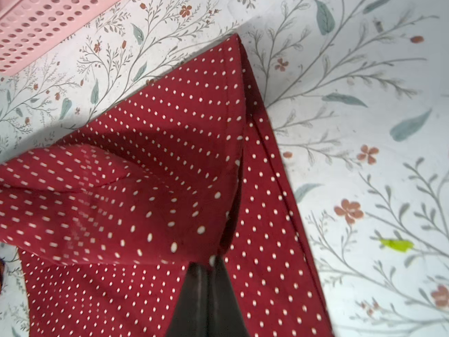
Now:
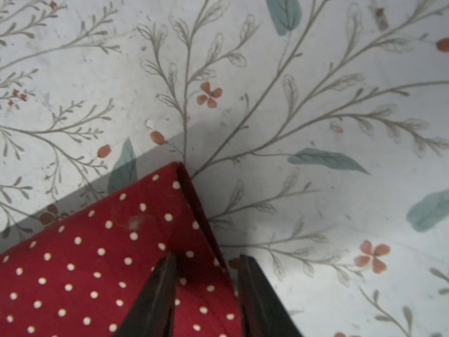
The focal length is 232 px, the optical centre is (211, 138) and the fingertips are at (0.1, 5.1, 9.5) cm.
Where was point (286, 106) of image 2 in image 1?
[323, 70]
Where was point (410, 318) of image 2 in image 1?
[390, 193]
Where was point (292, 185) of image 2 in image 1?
[323, 112]
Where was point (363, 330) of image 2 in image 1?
[359, 198]
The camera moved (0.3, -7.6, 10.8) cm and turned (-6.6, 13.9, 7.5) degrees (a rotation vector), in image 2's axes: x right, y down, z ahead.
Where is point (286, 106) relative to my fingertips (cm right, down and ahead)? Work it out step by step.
Same point in image 1: (323, 70)
Lens distortion: small, but non-square pixels can throw off triangulation
Depth by eye: about 11.0 cm
Right of the camera = (x - centre x) * depth / focal length = (286 - 211) * 11.0 / 232 = 3.6 cm
Down from the camera = (y - centre y) * depth / focal length = (106 - 138) * 11.0 / 232 = -1.5 cm
Offset = (right, down, depth) - fingertips = (3.6, -1.5, 11.0) - (0.1, 5.1, 9.5) = (3.5, -6.6, 1.5) cm
Between the fingers? no
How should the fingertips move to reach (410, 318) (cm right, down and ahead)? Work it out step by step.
Same point in image 1: (390, 193)
Lens distortion: small
Corrected for the turn = (390, 193) rotated by (6.6, -13.9, -7.5) degrees = (314, 143)
Disparity in y = 143 - 318 = -175 px
Pixels from centre = 143 - 138 = 5 px
Depth = (focal length * move down - pixels from centre * move ahead) / disparity = (232 * (-7.6) - 5 * 10.8) / (-175) = (-1763.2 - 54) / (-175) = -1817.2 / (-175) = 10.4 cm
Right of the camera: about 9.0 cm
Down from the camera: about 7.6 cm
Offset = (right, down, depth) - fingertips = (9.0, 7.6, 10.4) - (0.1, 5.1, 9.5) = (8.9, 2.5, 0.9) cm
Between the fingers? no
